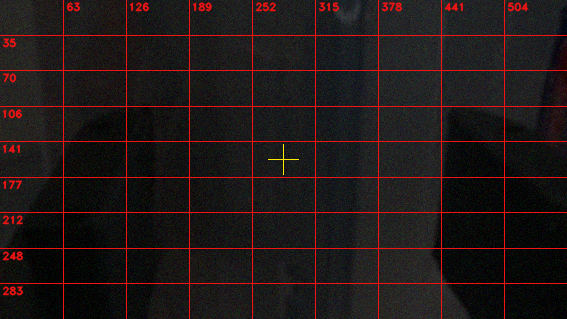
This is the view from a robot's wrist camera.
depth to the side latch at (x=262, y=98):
9.8 cm
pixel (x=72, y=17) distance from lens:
13.6 cm
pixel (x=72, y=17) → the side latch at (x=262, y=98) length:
5.8 cm
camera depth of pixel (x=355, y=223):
10.1 cm
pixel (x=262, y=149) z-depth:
10.0 cm
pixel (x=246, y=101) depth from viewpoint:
10.0 cm
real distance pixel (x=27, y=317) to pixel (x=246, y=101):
4.5 cm
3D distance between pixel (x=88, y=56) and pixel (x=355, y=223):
6.7 cm
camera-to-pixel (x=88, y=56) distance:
13.6 cm
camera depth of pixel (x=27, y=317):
6.7 cm
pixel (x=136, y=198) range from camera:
9.7 cm
